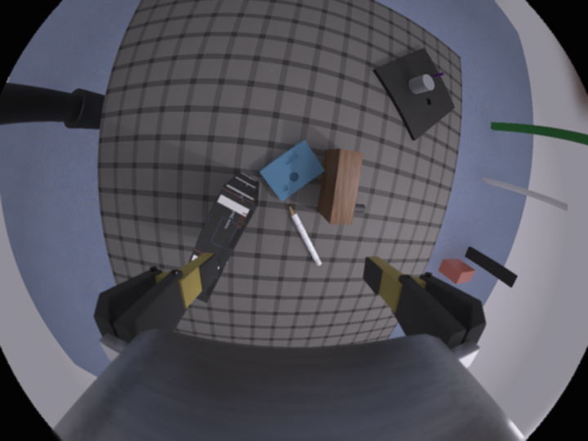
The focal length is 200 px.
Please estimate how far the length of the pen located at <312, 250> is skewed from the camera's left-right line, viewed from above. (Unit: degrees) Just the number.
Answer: 64
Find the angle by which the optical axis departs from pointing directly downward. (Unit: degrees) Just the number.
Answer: 21
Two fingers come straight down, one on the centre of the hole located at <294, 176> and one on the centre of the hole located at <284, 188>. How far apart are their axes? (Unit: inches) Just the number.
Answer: 0.9
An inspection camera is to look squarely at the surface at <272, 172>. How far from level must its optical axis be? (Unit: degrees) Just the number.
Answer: 90
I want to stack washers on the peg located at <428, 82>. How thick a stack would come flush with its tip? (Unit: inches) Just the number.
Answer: 1.7
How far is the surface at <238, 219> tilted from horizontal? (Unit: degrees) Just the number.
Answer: 0
